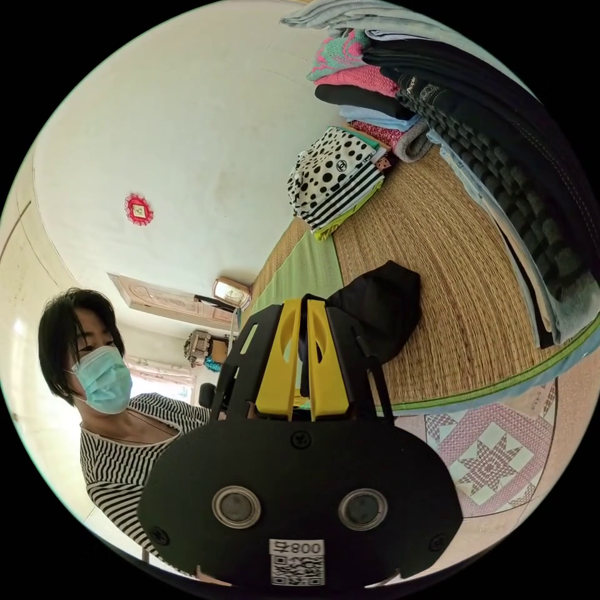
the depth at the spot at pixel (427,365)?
23.1 centimetres from the camera.

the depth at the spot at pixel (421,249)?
28.2 centimetres from the camera.

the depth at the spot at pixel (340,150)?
36.6 centimetres from the camera.

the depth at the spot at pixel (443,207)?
23.7 centimetres from the camera.

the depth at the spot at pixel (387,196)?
37.8 centimetres from the camera.

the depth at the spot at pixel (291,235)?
94.4 centimetres from the camera.

